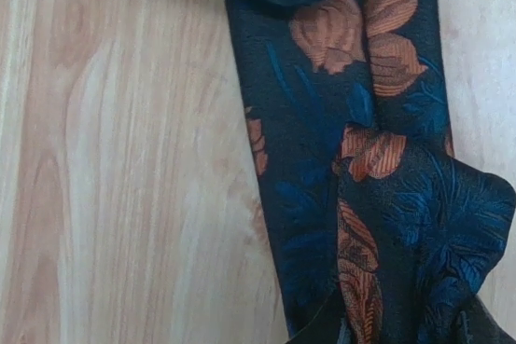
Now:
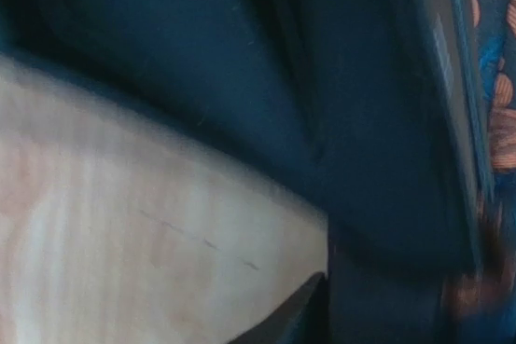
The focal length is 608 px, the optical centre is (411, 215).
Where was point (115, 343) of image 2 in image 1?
[161, 187]
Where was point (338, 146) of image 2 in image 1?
moved
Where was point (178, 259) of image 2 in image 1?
[222, 105]
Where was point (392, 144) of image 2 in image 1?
moved
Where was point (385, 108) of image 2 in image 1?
moved
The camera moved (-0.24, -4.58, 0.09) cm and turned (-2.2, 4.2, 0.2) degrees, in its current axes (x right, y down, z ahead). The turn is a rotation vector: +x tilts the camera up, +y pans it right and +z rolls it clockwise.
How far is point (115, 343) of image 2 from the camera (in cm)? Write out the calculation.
Same point in image 1: (161, 187)
Lens distortion: small
Without the rotation = (161, 187) rotated by (2.2, -4.2, -0.2) degrees = (106, 163)
Disparity in y = 163 - 343 = -180 px
Pixels from centre = 163 - 215 = -52 px
Depth = (focal length * move down - pixels from centre * move ahead) / disparity = (608 * (-4.58) - (-52) * 0.09) / (-180) = (-2784.64 - (-4.68)) / (-180) = -2779.96 / (-180) = 15.4 cm
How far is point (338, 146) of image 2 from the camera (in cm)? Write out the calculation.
Same point in image 1: it moved, so can't triangulate
Estimated depth: about 9.1 cm
